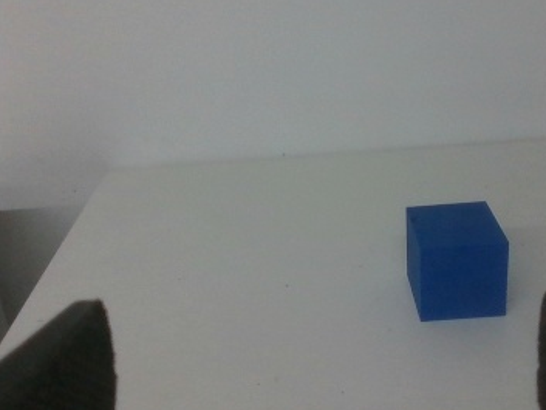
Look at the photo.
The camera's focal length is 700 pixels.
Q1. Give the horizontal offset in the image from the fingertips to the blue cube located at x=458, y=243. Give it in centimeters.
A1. Estimate: 8.2 cm to the right.

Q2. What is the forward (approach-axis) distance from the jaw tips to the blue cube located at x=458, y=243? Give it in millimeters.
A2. 258 mm from the fingertips.

